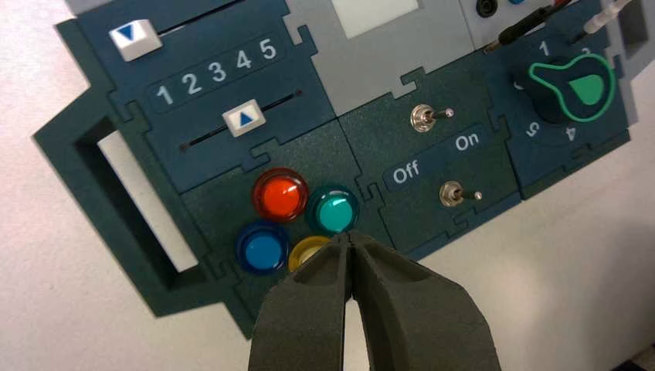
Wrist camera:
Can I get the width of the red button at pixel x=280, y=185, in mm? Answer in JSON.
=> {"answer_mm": 30}
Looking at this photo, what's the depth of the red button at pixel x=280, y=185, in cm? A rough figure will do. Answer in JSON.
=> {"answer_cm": 19}
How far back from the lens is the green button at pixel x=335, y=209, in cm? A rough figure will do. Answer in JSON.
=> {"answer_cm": 19}
